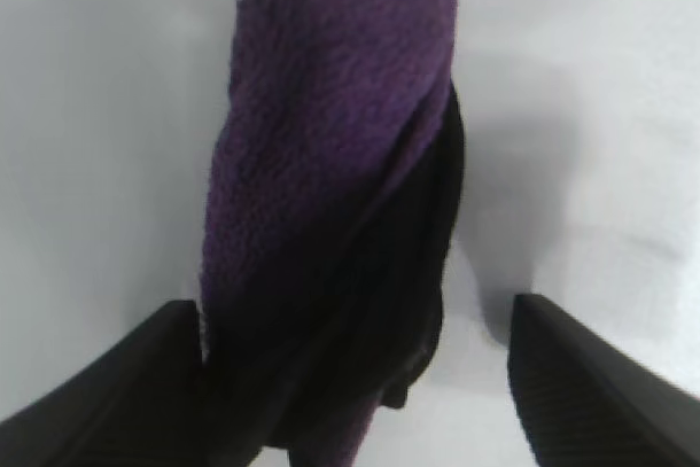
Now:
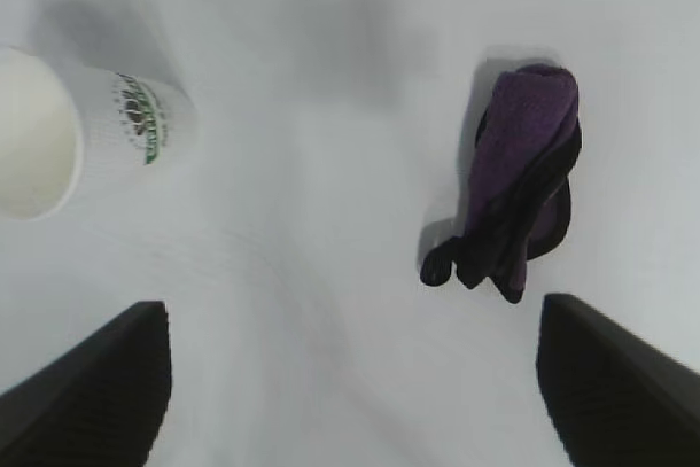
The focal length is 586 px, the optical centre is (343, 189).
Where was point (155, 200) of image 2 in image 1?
out of view
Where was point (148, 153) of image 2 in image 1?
out of view
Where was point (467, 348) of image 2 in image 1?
out of view
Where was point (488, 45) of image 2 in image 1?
out of view
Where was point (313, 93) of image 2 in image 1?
out of view
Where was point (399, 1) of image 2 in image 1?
out of view
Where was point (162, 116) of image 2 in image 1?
out of view
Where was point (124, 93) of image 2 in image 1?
out of view
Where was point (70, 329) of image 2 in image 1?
out of view
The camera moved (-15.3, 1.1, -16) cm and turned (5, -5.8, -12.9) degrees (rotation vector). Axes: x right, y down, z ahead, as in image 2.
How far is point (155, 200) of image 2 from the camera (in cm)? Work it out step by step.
Match in image 1: out of view, so can't triangulate
Depth by eye ≈ 39.9 cm
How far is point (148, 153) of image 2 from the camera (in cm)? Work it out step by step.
Match in image 1: out of view, so can't triangulate
Depth by eye ≈ 31.6 cm
